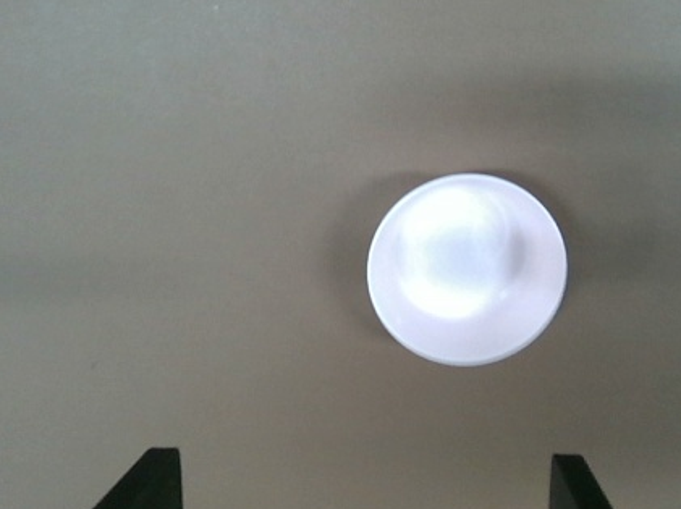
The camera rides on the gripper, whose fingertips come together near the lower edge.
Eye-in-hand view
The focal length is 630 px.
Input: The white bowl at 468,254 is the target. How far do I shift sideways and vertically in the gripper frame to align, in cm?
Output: right 5; up 4
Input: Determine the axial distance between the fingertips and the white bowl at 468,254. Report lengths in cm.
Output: 24
